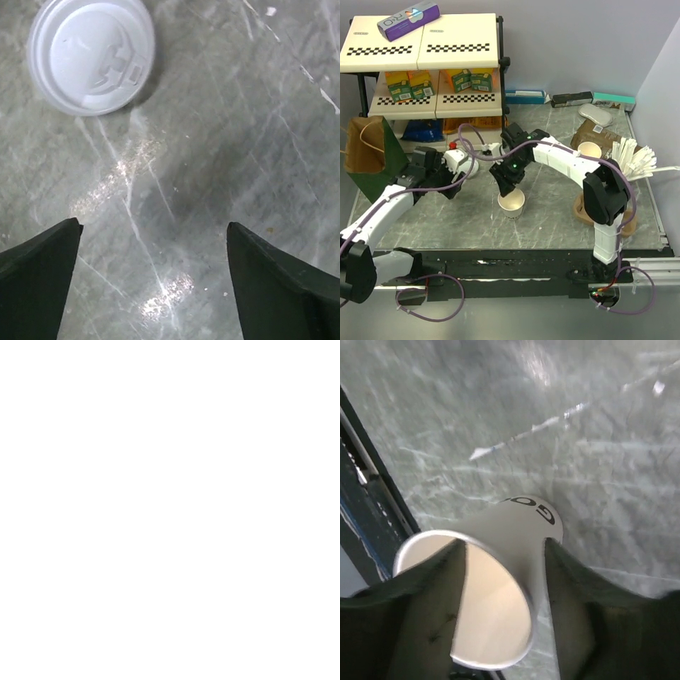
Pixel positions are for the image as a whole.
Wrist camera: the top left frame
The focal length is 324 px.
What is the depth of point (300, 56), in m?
0.227
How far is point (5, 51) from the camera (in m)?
0.244
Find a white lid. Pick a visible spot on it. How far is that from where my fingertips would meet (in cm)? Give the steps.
Where the fingertips would meet: at (151, 228), depth ≈ 14.9 cm
White lid: at (92, 48), depth ≈ 23.5 cm
Forward = object depth - fingertip depth = 23.5 - 14.9 = 8.6 cm
Right of the fingertips ≈ -4.7 cm
Down from the fingertips ≈ -12.2 cm
Straight-line distance = √(forward² + right² + down²) = √(8.6² + (-4.7)² + (-12.2)²) = 15.6 cm
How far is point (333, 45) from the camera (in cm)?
22.4
